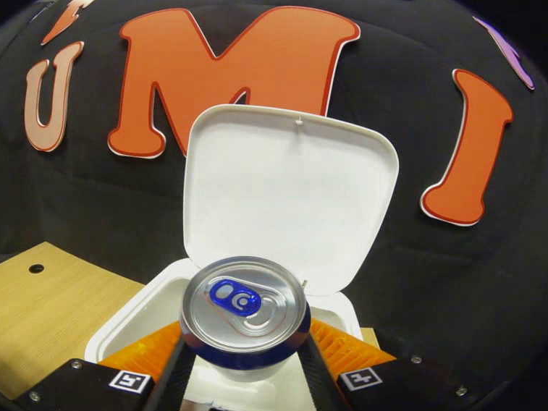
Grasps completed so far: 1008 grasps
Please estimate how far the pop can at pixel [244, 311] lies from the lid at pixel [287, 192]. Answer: 13.1 cm
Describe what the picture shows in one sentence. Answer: A gripper with orange fingers holds a silver-topped can with a blue tab in front of an open white container, with large orange letters on a black backdrop behind.
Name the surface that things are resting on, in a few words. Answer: A light wooden table
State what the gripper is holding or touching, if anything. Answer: The gripper is holding a drink can between its orange fingers.
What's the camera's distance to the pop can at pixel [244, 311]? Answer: 8.4 cm
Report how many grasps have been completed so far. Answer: So far, 1008 grasps have been completed.
